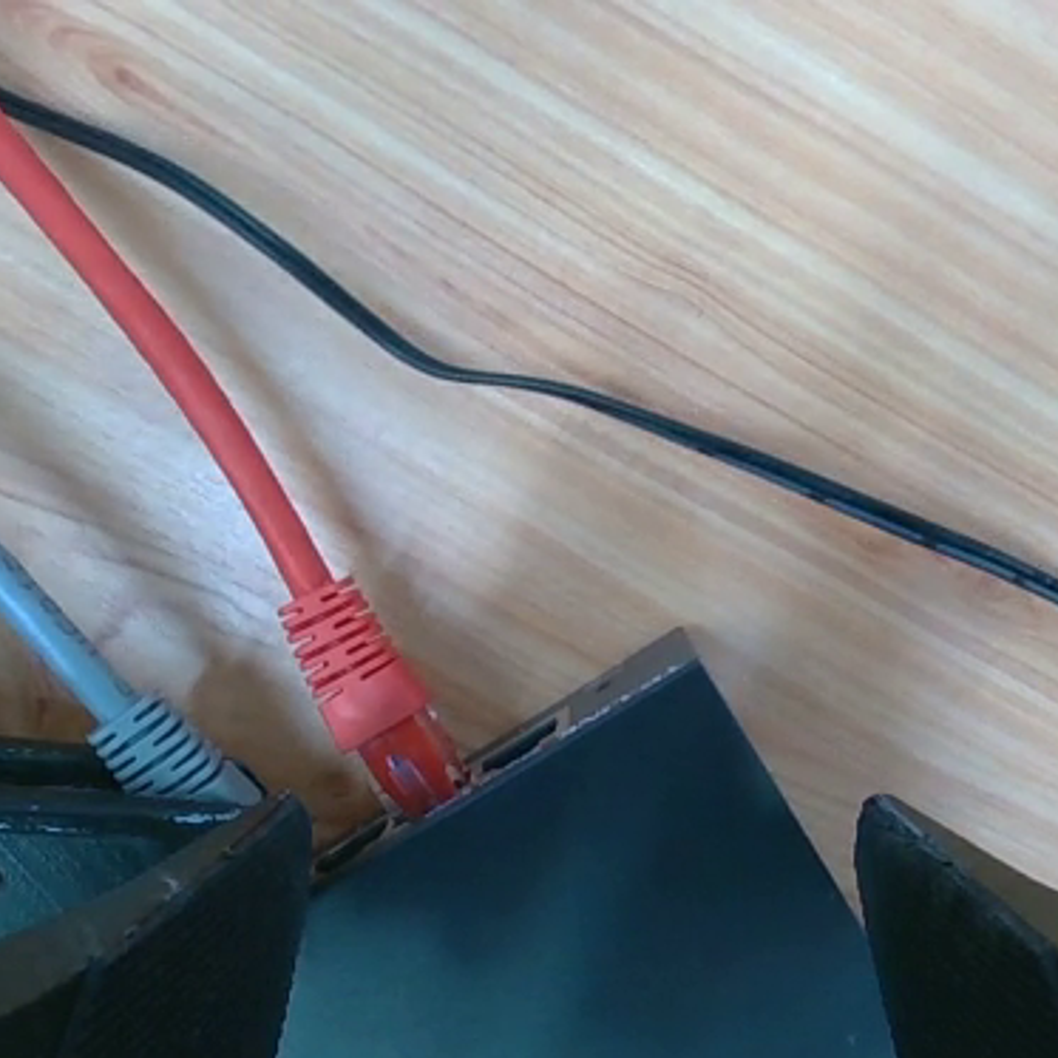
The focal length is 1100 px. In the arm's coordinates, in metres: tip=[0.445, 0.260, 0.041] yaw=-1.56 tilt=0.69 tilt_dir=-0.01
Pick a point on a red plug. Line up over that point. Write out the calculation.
Red plug: pixel (370, 696)
Going straight down, the gripper lands at: (586, 825)
Gap right in the picture ≈ -0.029 m
Gap up in the picture ≈ 0.017 m
Picture right, in the arm's axes = (cos(yaw), sin(yaw)) = (cos(-1.56), sin(-1.56)) = (0.011, -1.000)
Picture up, in the arm's axes = (-sin(yaw), cos(yaw)) = (1.000, 0.011)
Move = gap right · picture right + gap up · picture up = -0.029 · (0.011, -1.000) + 0.017 · (1.000, 0.011) = (0.017, 0.029) m
New position = tip + move = (0.445, 0.260) + (0.017, 0.029) = (0.462, 0.289) m
Distance to move = √(0.017² + 0.029²) = 0.034 m
Lined up before moving (within 0.02 m)? 0.034 ≥ 0.02, so no
